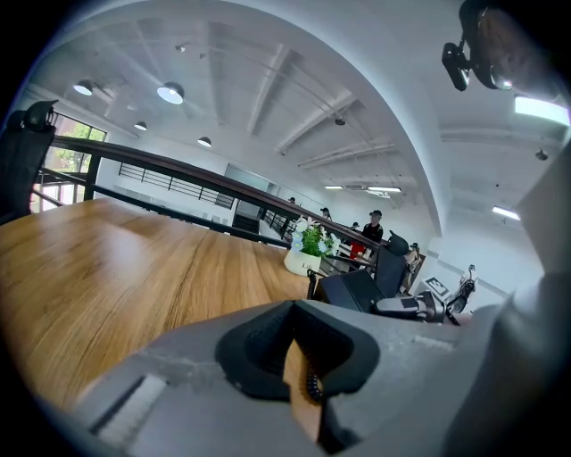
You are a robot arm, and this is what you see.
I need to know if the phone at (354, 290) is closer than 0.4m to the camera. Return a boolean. True
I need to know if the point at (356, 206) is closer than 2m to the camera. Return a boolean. False
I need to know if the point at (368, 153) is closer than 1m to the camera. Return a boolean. False
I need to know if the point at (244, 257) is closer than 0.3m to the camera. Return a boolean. False
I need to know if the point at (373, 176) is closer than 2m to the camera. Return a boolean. False
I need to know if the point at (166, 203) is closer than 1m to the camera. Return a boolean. False
